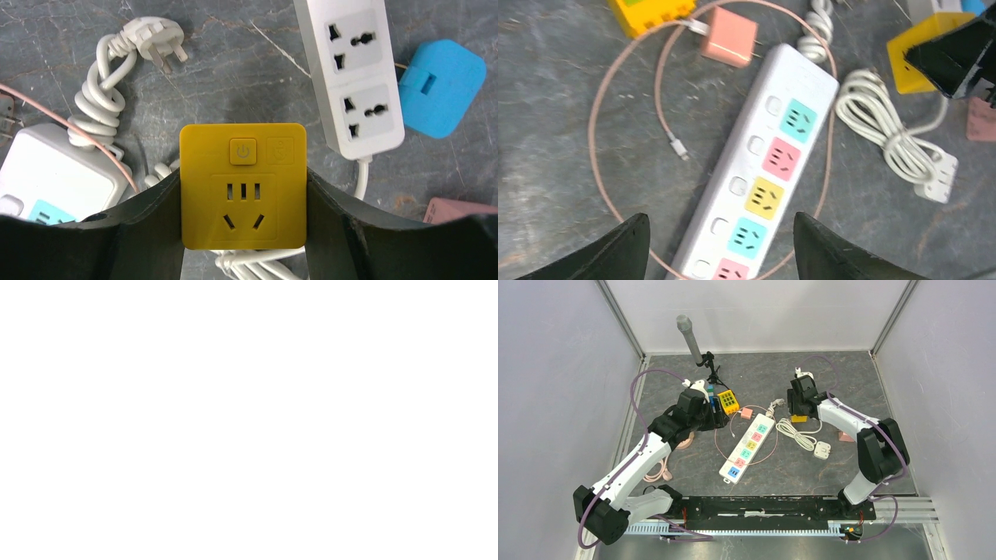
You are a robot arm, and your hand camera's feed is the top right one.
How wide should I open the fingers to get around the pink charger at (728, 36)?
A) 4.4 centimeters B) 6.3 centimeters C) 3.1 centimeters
A

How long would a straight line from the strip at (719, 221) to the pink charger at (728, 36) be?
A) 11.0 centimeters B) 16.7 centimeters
B

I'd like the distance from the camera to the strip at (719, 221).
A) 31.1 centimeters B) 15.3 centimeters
A

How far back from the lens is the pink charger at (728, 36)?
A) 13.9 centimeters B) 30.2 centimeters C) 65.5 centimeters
B

